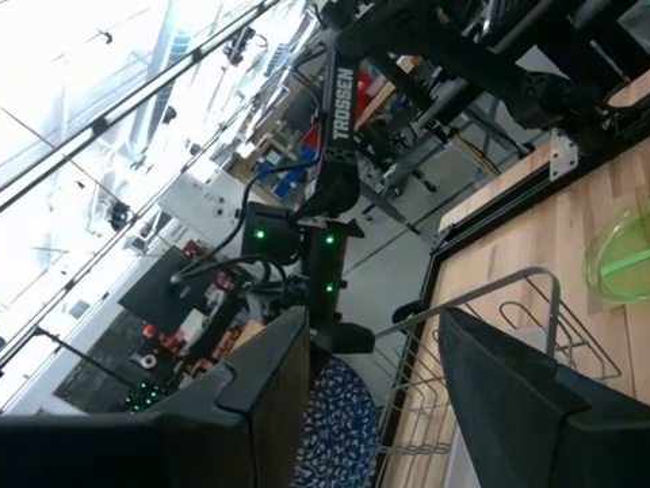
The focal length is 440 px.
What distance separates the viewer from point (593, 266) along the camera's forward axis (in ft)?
1.745

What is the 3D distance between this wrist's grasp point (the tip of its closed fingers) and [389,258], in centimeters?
364.6

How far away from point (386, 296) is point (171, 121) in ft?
10.133

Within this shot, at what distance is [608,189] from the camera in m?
0.598

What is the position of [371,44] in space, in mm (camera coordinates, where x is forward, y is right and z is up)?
(558, 60, 255)

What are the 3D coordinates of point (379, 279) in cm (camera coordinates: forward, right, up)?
(357.8, 44.9, -29.3)

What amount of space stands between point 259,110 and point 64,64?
1962mm

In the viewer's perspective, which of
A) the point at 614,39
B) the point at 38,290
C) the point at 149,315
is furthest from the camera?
the point at 38,290

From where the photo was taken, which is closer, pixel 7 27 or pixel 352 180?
pixel 352 180

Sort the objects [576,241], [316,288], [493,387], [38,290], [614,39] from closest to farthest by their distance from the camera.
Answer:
[493,387]
[316,288]
[576,241]
[614,39]
[38,290]

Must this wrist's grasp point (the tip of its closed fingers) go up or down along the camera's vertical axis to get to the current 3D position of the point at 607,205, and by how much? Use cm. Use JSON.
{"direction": "up", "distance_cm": 7.2}

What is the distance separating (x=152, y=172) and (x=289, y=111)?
1.582 m

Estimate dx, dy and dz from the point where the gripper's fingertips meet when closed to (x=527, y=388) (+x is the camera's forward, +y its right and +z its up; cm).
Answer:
(-4.4, 1.8, -0.2)

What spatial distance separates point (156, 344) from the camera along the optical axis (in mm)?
3335

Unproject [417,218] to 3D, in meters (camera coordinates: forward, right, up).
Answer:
(3.636, 0.772, 0.208)

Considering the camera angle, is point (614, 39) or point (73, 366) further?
point (73, 366)

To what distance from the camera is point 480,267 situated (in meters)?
0.759

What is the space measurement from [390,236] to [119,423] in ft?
12.905

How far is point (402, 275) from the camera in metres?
3.262

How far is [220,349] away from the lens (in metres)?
3.050

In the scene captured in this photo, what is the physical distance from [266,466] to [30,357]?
3.714 meters

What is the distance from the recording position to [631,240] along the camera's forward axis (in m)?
0.506

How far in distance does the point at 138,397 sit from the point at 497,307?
2.883 metres

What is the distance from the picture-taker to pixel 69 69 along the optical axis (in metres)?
3.659

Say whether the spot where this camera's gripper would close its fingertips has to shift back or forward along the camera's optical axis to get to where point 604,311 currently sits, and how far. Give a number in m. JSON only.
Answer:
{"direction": "forward", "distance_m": 0.367}

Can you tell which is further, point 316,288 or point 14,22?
point 14,22

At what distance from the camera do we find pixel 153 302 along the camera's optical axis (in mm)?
2952
